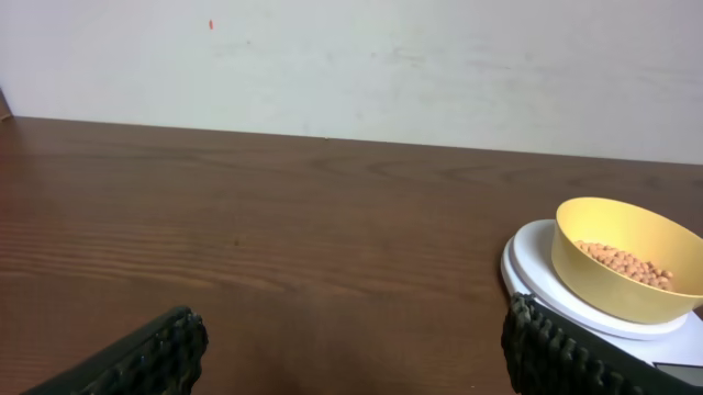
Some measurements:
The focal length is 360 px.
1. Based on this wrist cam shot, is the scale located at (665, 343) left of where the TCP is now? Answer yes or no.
No.
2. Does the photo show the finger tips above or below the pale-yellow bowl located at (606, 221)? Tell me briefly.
The finger tips appear below the pale-yellow bowl located at (606, 221) in the photo.
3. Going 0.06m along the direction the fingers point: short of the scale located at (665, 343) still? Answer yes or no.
Yes.
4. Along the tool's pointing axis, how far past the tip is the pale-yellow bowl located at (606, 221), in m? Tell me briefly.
0.22m from the fingertips.
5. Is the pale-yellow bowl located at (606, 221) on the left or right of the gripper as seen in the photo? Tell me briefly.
Right for the pale-yellow bowl located at (606, 221).
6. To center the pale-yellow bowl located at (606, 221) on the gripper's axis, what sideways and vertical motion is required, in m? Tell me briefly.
Move 0.24m right and 0.09m down.
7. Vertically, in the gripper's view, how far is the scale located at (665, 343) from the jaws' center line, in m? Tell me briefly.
Around 0.15m down, I think.
